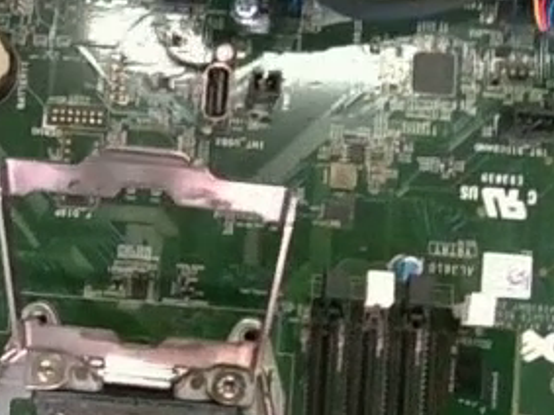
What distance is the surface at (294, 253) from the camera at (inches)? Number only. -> 8.1
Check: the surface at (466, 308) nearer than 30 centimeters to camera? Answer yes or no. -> Yes
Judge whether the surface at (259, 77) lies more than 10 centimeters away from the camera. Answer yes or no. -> Yes
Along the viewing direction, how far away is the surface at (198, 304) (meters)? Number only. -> 0.202
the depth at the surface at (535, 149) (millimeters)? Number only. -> 217
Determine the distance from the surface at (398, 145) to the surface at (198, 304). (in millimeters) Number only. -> 68
